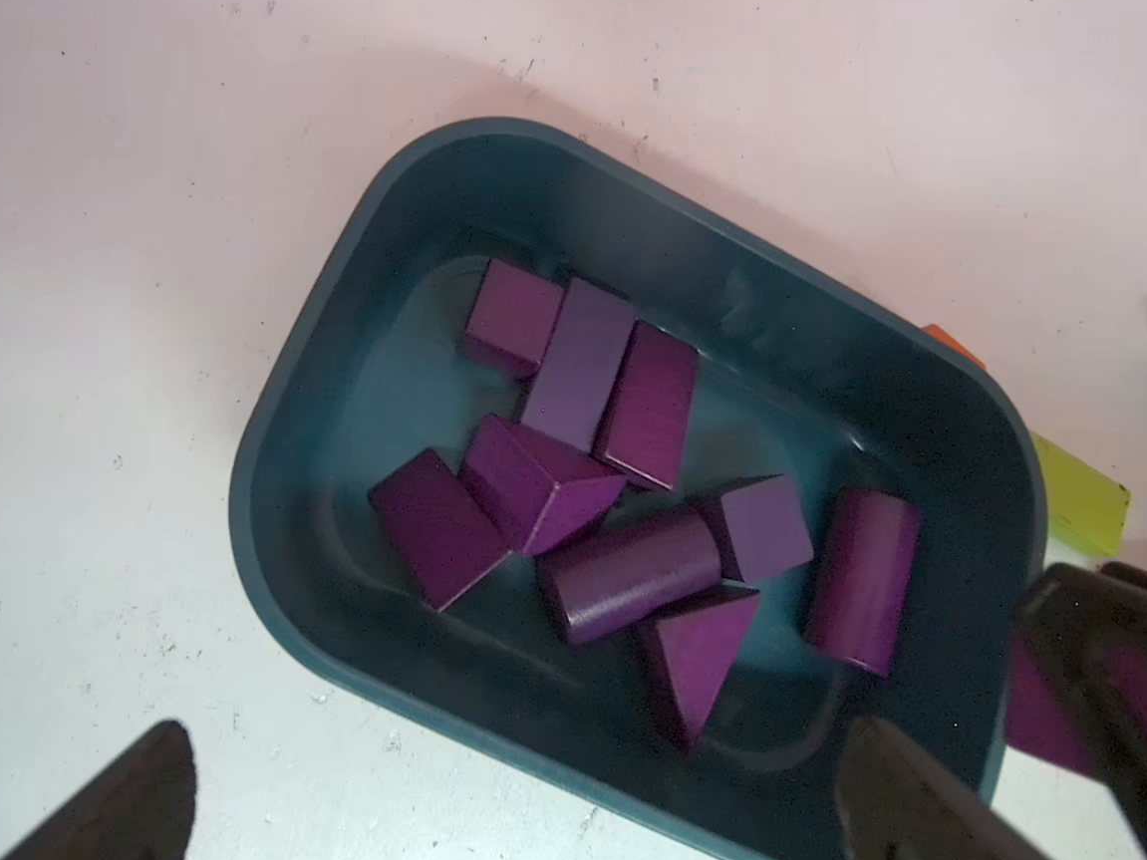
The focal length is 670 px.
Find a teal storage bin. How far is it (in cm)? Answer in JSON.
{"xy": [835, 400], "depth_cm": 27.2}
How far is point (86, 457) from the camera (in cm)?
22.8
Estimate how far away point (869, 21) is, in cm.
32.8
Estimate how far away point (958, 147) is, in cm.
32.6
